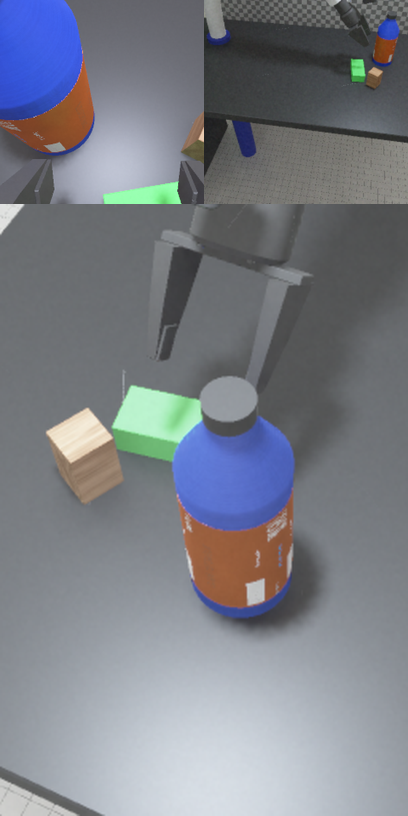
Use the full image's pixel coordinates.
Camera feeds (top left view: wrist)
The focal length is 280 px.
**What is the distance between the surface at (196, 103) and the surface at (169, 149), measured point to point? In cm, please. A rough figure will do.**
~5cm.

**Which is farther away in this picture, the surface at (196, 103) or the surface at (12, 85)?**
The surface at (196, 103).

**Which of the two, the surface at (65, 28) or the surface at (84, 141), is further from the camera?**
The surface at (84, 141).

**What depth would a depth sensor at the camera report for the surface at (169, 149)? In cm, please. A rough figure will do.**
~24cm.

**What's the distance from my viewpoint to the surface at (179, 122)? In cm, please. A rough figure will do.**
~25cm.

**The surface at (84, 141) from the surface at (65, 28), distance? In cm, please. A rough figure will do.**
~13cm.

